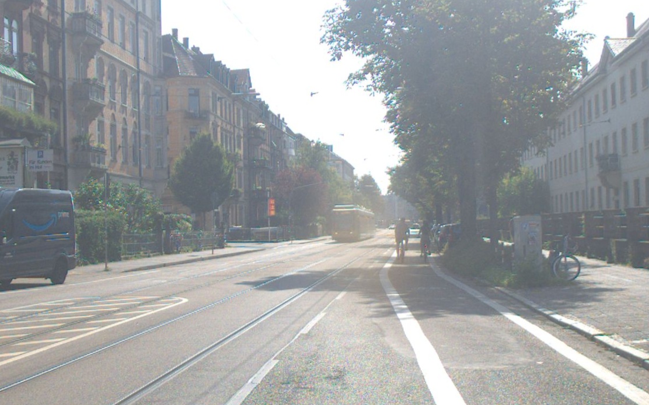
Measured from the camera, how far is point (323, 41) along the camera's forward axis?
37.3m

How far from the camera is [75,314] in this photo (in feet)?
54.6

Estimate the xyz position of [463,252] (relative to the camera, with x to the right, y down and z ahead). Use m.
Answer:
(4.57, 1.59, 31.61)

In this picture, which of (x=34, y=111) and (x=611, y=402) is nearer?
(x=611, y=402)

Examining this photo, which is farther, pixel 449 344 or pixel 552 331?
pixel 552 331

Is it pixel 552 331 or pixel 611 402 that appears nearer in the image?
pixel 611 402

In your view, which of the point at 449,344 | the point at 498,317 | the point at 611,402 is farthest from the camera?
the point at 498,317

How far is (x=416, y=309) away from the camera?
15991mm

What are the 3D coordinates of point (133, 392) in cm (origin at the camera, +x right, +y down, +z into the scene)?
(-177, 169, 864)

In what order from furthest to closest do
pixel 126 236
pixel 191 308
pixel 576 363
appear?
pixel 126 236 → pixel 191 308 → pixel 576 363

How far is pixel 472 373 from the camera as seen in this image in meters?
9.58

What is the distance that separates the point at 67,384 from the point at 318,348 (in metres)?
3.19

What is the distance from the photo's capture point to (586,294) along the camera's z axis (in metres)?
18.1

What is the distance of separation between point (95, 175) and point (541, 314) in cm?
4519

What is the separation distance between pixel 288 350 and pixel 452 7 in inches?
764

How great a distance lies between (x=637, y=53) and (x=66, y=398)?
49779 mm

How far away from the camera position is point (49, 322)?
15.2m

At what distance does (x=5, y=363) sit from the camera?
10.4m

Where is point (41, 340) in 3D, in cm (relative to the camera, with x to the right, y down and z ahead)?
(-390, 182, 1277)

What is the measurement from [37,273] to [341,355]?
1752 centimetres

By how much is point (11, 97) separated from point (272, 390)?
3634 cm

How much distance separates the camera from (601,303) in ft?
53.0

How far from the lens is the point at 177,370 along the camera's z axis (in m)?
9.90
